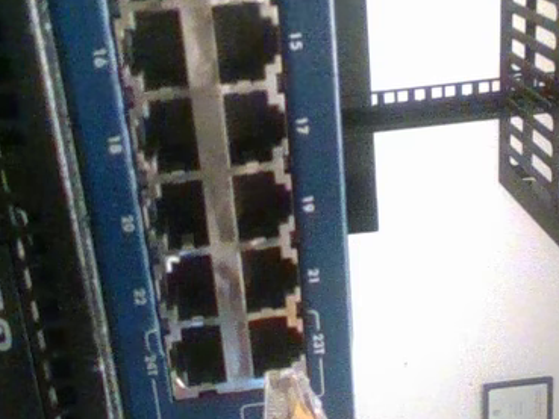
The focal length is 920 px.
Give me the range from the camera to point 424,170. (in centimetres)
293.8 centimetres
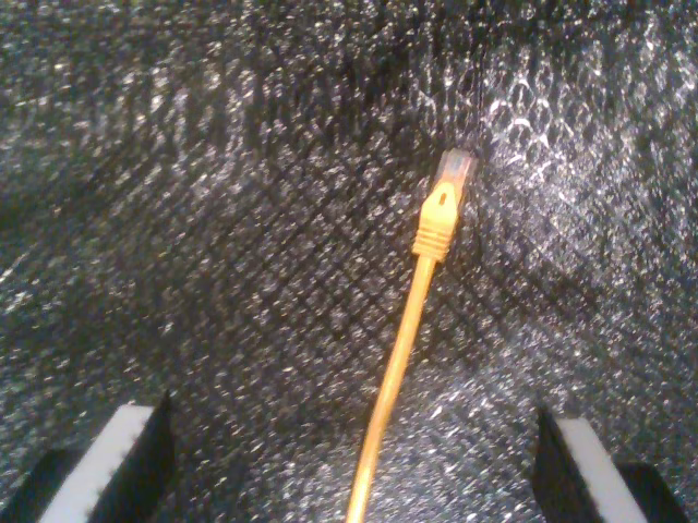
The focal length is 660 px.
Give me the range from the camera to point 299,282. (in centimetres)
24.0 centimetres
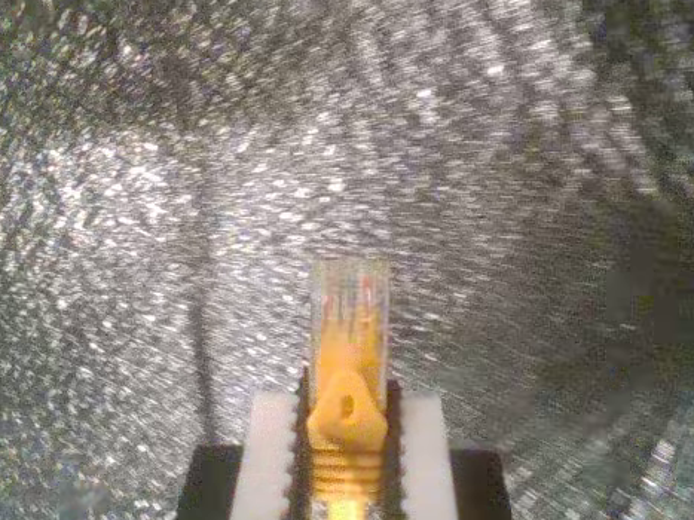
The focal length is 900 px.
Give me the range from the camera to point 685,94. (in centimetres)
35.1 centimetres
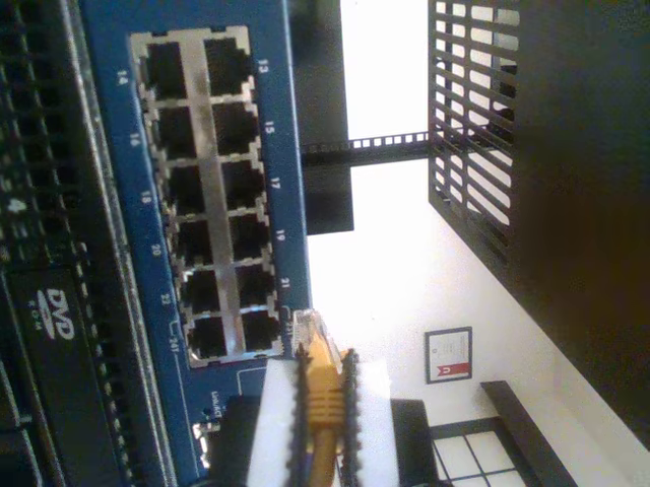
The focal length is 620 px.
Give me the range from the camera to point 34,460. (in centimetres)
16.1 centimetres
